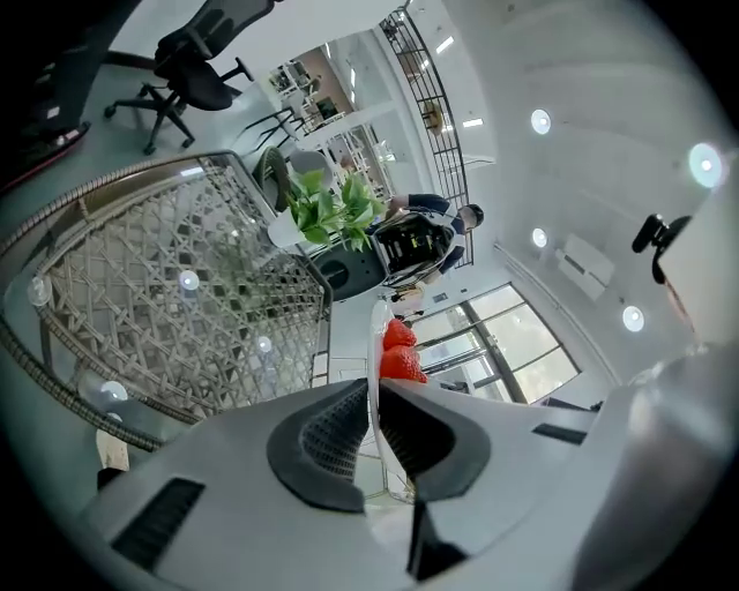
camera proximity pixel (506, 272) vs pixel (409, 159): pixel (409, 159)
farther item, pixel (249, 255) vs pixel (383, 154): pixel (383, 154)
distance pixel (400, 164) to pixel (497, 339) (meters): 5.71
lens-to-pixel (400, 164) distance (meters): 4.17
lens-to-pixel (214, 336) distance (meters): 0.22
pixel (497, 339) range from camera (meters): 4.32
